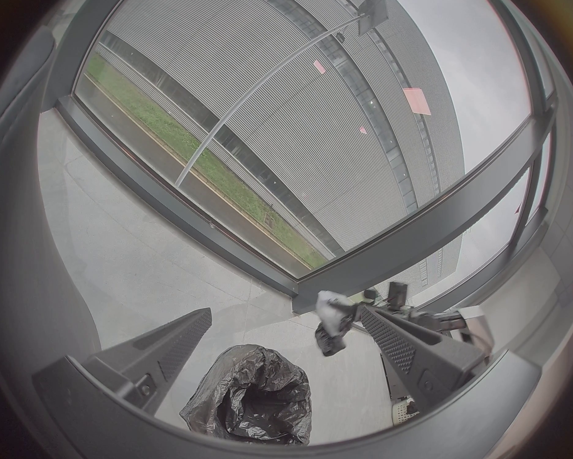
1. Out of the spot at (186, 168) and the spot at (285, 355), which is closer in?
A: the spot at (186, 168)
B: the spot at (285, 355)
A: the spot at (186, 168)
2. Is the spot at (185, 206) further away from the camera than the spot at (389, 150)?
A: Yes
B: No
A: Yes
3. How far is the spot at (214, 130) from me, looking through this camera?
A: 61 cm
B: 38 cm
B: 38 cm
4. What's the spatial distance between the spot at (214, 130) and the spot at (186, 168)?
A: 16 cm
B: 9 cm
A: 16 cm
